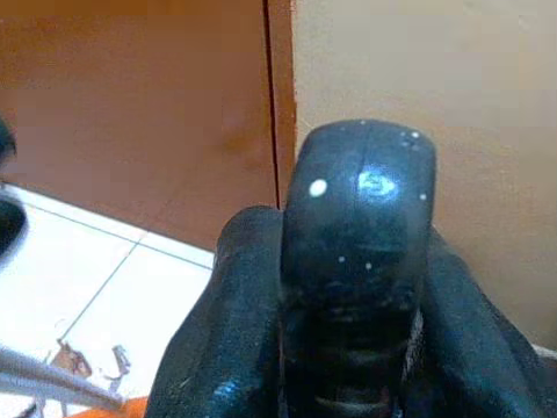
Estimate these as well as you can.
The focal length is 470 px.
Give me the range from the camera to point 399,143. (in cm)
6.3
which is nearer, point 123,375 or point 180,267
point 123,375
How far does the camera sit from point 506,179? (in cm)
55.8
